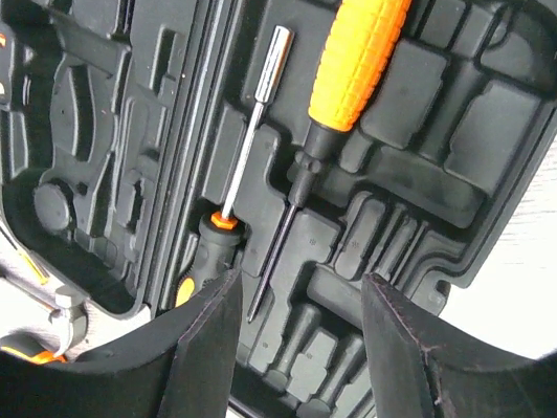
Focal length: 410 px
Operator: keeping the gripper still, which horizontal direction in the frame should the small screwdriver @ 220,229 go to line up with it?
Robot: right
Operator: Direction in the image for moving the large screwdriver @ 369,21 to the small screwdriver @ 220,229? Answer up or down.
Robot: down
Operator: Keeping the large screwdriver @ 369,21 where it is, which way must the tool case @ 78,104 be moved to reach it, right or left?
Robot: right
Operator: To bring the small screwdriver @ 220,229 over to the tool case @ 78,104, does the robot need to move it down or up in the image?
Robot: up
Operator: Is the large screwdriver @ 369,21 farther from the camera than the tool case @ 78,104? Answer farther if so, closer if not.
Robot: closer
